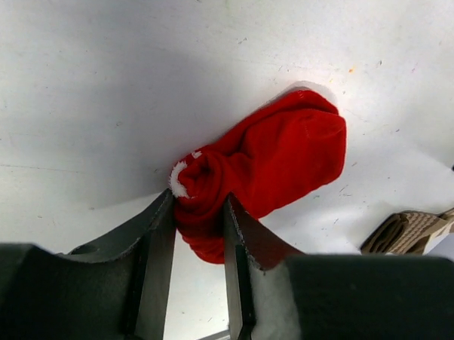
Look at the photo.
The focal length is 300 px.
Q: If the two objects were actually the same size, which would look smaller in the image, the red sock at x=288, y=151 or the brown striped sock at x=405, y=231?
A: the brown striped sock
Q: Rotate the picture 90 degrees clockwise. Does the brown striped sock at x=405, y=231 end up above or below the red sock at x=288, y=151?
A: below
Q: Measuring x from the photo's centre, increasing to the left, is the brown striped sock at x=405, y=231's horizontal error positive or negative?
A: negative
Q: Rotating the picture 90 degrees counterclockwise, which would sit farther left, the brown striped sock at x=405, y=231 or the red sock at x=288, y=151?
A: the red sock
